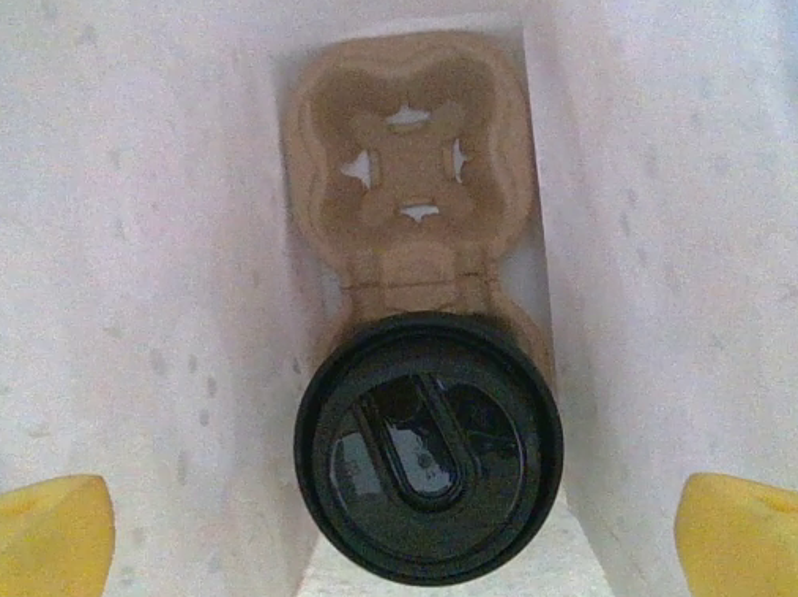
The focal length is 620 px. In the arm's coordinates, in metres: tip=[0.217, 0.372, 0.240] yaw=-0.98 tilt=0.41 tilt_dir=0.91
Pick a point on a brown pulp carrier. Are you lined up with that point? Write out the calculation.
Brown pulp carrier: at (410, 159)
Going straight down, the gripper lands at: (435, 367)
Offset right in the image ≈ -0.019 m
Offset up in the image ≈ 0.074 m
Image right, in the arm's axes = (cos(yaw), sin(yaw)) = (cos(-0.98), sin(-0.98)) = (0.557, -0.830)
Image up, in the arm's axes = (-sin(yaw), cos(yaw)) = (0.830, 0.557)
Move = offset right × image right + offset up × image up = -0.019 × (0.557, -0.830) + 0.074 × (0.830, 0.557) = (0.051, 0.057) m
Target = tip + move = (0.217, 0.372) + (0.051, 0.057) = (0.268, 0.429) m
Distance to move = √(0.051² + 0.057²) = 0.076 m
Lined up (within 0.02 m)? 0.076 ≥ 0.02, so no
